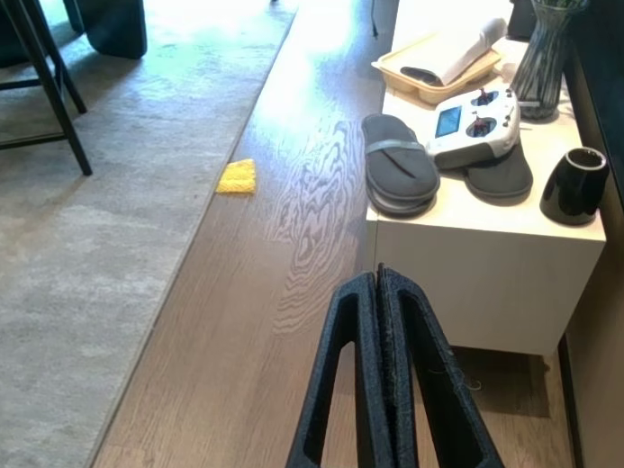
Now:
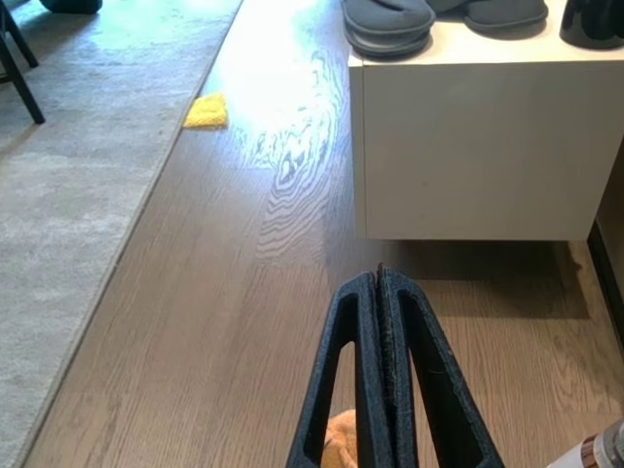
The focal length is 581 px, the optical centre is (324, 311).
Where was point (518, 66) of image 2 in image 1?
[501, 234]
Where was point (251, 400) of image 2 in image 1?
[262, 467]
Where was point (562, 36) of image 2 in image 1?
[541, 206]
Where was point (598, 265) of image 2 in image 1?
[563, 370]
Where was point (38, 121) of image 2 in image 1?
[86, 172]
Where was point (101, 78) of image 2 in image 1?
[143, 132]
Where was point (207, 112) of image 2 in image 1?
[238, 178]
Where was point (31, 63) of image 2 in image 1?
[80, 109]
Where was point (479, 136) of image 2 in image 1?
[467, 276]
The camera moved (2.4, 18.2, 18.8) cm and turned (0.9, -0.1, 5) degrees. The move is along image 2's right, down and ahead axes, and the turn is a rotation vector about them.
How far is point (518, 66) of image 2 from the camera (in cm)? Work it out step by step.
In image 1: (501, 234)
Lens distortion: small
With the camera's turn undone = (501, 234) rotated by (-0.9, 0.1, -5) degrees = (495, 228)
Shift in y = 228 - 66 = 162 px
Pixels from centre = 228 - 311 = -83 px
Depth = (focal length * move down - pixels from centre * move ahead) / shift = (581 * 18.2 - (-83) * 18.8) / 162 = (10574.2 - (-1560.4)) / 162 = 12134.6 / 162 = 74.9 cm
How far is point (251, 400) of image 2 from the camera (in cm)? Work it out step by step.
In image 1: (262, 467)
Lens distortion: small
With the camera's turn undone = (262, 467) rotated by (-0.9, 0.1, -5) degrees = (277, 482)
Shift in y = 482 - 400 = 82 px
Pixels from centre = 482 - 311 = 171 px
Depth = (focal length * move down - pixels from centre * move ahead) / shift = (581 * 18.2 - 171 * 18.8) / 82 = (10574.2 - 3214.8) / 82 = 7359.4 / 82 = 89.7 cm
